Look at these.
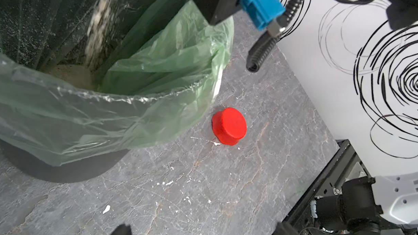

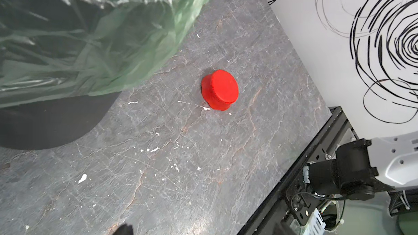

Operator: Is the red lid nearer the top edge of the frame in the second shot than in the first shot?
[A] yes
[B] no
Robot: A
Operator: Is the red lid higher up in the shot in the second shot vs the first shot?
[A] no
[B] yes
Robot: B
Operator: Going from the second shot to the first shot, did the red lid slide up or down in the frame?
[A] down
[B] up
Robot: A
